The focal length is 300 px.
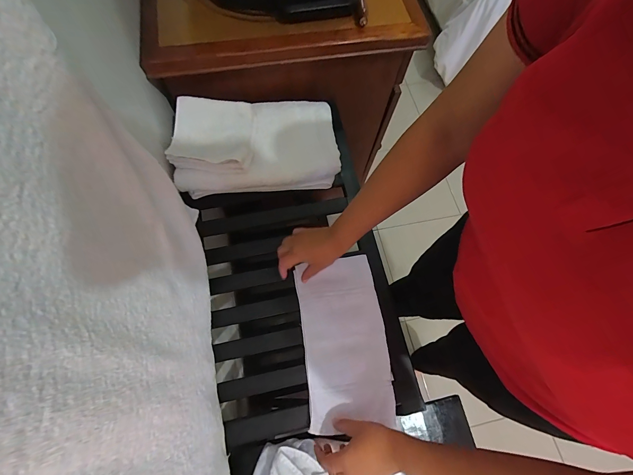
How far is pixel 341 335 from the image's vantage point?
56.4 cm

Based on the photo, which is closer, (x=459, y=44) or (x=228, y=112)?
(x=228, y=112)

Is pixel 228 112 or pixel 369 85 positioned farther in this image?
pixel 369 85

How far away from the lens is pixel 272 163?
62.9cm

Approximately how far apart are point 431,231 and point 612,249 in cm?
101.1

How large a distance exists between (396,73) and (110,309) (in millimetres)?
758

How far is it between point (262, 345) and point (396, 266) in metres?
0.804

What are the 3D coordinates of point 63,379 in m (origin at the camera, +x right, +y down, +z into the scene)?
(-0.156, 0.088, 0.185)

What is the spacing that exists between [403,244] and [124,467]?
1091mm

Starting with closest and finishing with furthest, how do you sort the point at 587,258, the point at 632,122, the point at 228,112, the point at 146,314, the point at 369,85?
the point at 632,122, the point at 587,258, the point at 146,314, the point at 228,112, the point at 369,85

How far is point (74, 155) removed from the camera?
0.860 ft

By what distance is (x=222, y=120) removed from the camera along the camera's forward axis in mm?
632

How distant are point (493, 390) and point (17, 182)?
2.893ft

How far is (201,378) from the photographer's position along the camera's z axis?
0.434 meters

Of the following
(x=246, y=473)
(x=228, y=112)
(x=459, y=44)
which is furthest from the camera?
(x=459, y=44)

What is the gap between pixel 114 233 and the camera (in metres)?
0.306

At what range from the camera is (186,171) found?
2.024 ft

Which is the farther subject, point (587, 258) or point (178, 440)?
point (178, 440)

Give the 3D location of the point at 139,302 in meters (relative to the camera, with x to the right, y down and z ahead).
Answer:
(-0.190, 0.070, 0.321)

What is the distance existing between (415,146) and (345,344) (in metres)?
0.371

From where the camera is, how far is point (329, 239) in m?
0.494

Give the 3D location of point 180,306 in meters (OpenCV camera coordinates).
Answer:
(-0.194, 0.099, 0.427)

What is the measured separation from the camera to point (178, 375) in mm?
357
